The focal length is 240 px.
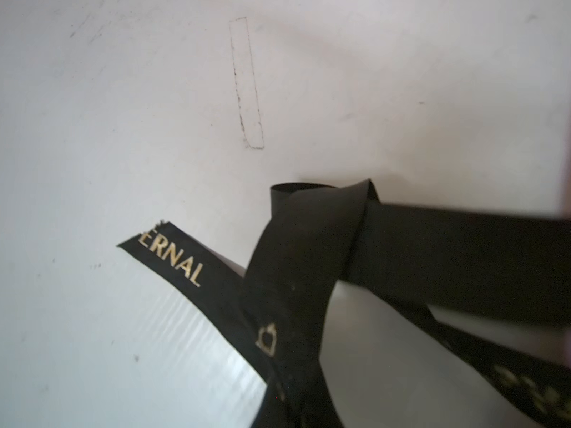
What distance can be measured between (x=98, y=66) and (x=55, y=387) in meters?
0.187

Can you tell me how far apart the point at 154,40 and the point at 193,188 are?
0.108 meters

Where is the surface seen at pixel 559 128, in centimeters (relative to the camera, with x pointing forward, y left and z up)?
(10.6, -13.0, 3.8)

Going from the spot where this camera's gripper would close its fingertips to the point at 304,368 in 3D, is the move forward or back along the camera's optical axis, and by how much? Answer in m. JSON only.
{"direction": "back", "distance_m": 0.023}

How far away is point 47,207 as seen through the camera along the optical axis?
0.159 m

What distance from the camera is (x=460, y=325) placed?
10.0 cm

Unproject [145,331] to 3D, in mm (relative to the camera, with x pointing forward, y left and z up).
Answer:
(130, 73, -57)

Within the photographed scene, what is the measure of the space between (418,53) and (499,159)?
0.224ft

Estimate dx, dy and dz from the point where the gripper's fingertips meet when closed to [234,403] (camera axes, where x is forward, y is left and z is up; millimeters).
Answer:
(19, 27, -35)

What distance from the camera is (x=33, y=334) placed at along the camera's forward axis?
5.65 inches

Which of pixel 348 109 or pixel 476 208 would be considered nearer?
pixel 476 208

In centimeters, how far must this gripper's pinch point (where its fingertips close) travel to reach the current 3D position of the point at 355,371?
3.5

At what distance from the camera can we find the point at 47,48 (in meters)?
0.187

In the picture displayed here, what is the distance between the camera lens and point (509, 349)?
0.092 meters

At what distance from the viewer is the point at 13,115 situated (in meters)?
0.180

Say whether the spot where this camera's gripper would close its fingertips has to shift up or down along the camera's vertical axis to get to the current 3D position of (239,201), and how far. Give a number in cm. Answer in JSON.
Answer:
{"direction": "up", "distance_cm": 5.5}

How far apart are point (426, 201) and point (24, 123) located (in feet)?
0.866

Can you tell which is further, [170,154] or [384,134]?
[170,154]

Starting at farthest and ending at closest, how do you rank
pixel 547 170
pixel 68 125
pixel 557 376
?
pixel 68 125, pixel 547 170, pixel 557 376

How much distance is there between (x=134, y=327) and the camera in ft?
0.433

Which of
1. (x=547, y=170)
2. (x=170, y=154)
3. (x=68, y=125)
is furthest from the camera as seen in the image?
(x=68, y=125)

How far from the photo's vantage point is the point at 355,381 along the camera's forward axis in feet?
0.348

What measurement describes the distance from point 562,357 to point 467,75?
0.415 ft

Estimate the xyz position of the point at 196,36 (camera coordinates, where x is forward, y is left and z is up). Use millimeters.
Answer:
(161, 59, 111)

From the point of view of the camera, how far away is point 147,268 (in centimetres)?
13.7

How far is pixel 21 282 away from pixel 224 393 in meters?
0.138
